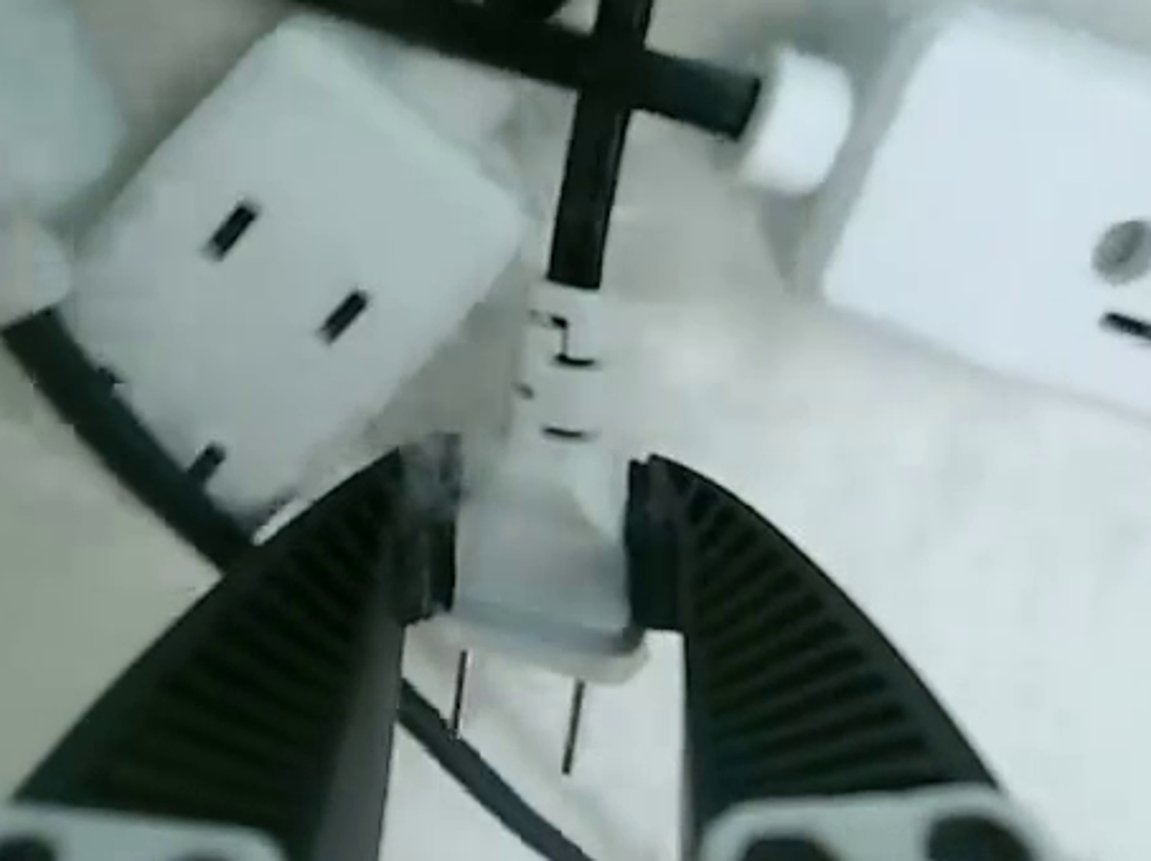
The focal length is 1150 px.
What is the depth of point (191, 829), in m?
0.08
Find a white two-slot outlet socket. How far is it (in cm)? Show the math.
Pixel: (1045, 204)
Edge pixels: (1014, 374), (1132, 58)
Size in pixels = √((1132 - 1014)² + (374 - 58)²) = 337 px
Actual size ≈ 3.3 cm
Depth = focal length · actual size / size in pixels = 1150 · 3.3 / 337 = 11.3 cm
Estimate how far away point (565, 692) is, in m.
0.15
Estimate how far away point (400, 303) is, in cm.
11.6
